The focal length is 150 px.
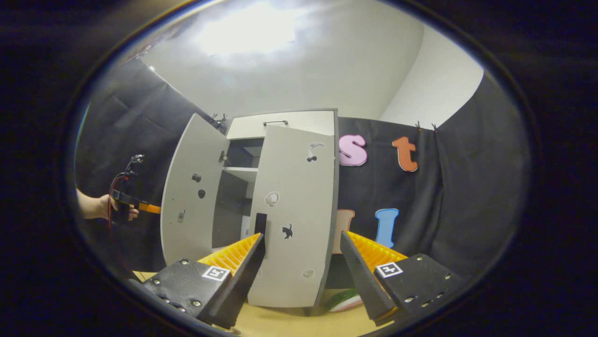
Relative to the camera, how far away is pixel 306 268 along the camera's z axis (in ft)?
1.313

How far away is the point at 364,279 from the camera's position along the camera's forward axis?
70mm

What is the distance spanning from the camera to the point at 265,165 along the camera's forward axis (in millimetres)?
538

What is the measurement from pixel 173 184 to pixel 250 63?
1660 mm

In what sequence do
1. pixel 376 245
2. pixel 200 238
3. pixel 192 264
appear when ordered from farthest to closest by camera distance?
pixel 200 238 → pixel 376 245 → pixel 192 264

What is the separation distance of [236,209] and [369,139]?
0.991 metres

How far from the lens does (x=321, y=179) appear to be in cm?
50.6

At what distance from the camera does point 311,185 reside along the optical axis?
1.648 feet

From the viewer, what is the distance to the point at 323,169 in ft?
1.697

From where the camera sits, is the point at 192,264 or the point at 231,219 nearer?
the point at 192,264

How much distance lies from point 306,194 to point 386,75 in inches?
80.27

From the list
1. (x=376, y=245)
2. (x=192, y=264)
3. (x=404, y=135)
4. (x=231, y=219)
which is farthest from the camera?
(x=404, y=135)

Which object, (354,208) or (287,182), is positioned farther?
(354,208)

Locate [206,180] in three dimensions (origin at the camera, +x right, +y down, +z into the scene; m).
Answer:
(-0.376, 0.038, 0.524)

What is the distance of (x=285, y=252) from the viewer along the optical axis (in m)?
0.430

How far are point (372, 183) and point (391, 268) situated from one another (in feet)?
2.855

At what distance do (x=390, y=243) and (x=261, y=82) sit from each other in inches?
86.58

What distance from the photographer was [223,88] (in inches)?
59.06

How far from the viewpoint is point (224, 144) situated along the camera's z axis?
0.615m

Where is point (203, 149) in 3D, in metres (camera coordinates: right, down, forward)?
(-0.373, -0.099, 0.491)

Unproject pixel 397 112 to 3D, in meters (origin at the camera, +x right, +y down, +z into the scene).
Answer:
(1.514, -1.047, 1.773)

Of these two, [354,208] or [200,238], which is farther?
[354,208]

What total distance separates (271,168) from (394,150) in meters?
0.861
